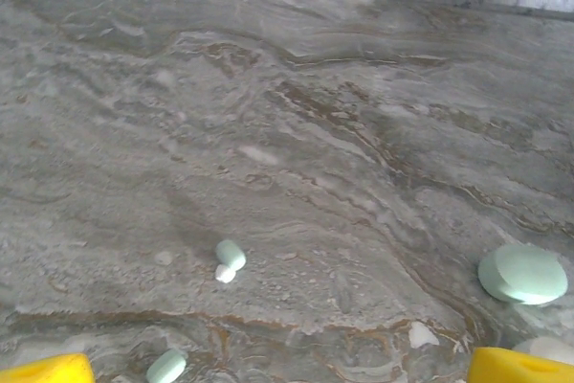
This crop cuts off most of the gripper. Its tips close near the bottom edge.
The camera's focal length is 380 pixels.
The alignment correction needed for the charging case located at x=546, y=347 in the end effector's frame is 18 cm to the right and 10 cm down.
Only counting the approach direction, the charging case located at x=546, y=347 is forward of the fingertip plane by 12 cm.
